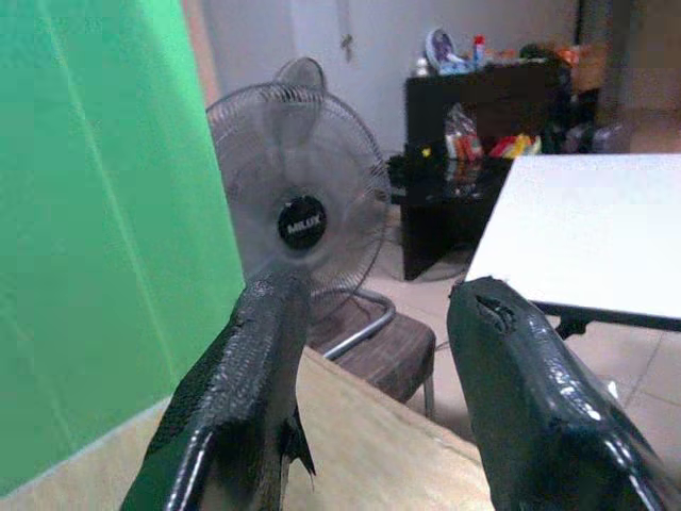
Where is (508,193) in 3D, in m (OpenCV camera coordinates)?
(0.287, -0.112, 0.745)

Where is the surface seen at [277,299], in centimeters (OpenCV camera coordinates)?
(-1.1, 0.7, 7.3)

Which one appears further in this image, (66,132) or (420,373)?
(420,373)

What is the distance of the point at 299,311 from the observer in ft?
0.26

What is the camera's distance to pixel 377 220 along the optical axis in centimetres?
87.8

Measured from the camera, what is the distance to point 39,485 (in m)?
0.34

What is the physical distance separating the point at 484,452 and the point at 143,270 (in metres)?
0.34

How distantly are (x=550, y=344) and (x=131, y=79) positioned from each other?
33.6 centimetres

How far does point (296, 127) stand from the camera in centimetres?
71.2

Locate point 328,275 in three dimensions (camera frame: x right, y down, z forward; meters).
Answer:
(-0.028, 0.034, 0.835)

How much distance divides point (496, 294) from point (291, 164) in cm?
66.8

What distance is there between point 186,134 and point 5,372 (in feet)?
0.72

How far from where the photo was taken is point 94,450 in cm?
35.9

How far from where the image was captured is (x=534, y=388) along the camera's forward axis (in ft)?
0.21

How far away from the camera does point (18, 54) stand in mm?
263

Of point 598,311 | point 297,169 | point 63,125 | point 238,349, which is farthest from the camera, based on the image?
point 297,169

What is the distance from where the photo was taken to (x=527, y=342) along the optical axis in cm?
6.8

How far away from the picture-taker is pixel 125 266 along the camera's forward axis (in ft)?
1.14

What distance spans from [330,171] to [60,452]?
1.844ft

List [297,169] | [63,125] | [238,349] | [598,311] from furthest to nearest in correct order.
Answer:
[297,169], [598,311], [63,125], [238,349]

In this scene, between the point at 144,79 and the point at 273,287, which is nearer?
the point at 273,287

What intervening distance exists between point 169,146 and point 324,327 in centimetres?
62.5

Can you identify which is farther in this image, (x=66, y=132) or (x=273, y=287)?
(x=66, y=132)
